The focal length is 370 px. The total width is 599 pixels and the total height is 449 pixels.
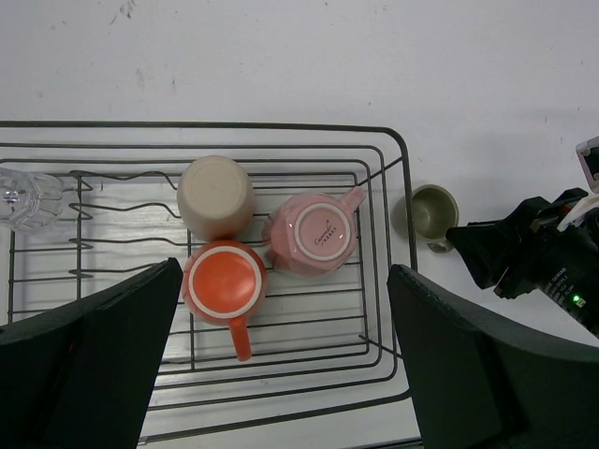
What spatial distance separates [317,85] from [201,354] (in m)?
0.351

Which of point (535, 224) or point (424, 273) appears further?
point (424, 273)

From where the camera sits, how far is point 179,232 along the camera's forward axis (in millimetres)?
413

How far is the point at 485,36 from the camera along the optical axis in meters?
0.519

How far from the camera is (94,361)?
8.9 centimetres

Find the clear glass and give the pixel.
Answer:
(23, 196)

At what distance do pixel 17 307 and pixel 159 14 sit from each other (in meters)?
0.365

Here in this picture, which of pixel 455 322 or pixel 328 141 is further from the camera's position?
pixel 328 141

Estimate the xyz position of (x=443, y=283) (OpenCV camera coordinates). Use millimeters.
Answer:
(184, 72, 463)

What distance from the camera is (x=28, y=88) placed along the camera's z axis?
1.309 feet

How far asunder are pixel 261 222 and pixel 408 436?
31.0 cm

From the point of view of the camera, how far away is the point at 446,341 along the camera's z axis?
9.3 cm

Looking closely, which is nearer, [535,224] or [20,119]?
[535,224]

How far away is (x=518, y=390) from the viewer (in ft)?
0.205

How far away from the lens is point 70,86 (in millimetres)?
407

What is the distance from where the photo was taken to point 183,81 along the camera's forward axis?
0.432 m

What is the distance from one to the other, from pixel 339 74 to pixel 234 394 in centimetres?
40.7

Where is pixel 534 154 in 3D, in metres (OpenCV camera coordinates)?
(0.334, -0.102, 0.512)
